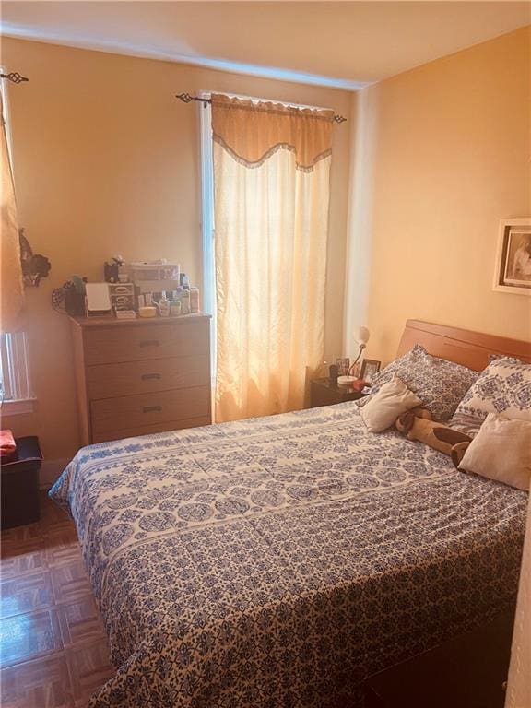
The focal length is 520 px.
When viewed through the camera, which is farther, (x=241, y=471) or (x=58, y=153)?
(x=58, y=153)

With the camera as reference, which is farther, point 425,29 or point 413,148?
point 413,148

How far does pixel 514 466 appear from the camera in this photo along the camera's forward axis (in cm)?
213

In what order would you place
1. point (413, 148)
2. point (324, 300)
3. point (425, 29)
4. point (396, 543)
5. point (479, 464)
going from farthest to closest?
point (324, 300)
point (413, 148)
point (425, 29)
point (479, 464)
point (396, 543)

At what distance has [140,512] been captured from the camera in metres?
1.92

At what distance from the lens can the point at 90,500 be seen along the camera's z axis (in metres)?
2.08

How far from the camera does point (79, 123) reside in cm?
304

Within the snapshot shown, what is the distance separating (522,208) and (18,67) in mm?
2815

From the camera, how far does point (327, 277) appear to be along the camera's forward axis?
4.02 metres

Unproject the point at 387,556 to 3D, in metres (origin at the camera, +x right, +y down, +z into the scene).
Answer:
(0.40, 0.66, 1.69)

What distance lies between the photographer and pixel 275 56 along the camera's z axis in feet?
10.0

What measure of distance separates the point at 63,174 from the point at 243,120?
3.92 ft

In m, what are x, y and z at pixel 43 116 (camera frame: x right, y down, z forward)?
(-1.26, -1.35, 2.95)

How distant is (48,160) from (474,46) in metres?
2.47

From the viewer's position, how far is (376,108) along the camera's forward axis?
3.59m

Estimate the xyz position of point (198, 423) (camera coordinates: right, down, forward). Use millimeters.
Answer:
(-418, 435, 3244)

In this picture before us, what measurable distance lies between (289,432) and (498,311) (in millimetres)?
1347

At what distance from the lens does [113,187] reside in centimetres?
320

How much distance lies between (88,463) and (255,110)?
246 centimetres

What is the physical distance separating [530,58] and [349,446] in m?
2.12

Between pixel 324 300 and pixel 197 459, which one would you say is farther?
pixel 324 300

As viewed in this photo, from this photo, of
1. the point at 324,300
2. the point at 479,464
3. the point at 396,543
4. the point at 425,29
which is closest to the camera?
the point at 396,543

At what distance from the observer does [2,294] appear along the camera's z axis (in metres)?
2.88
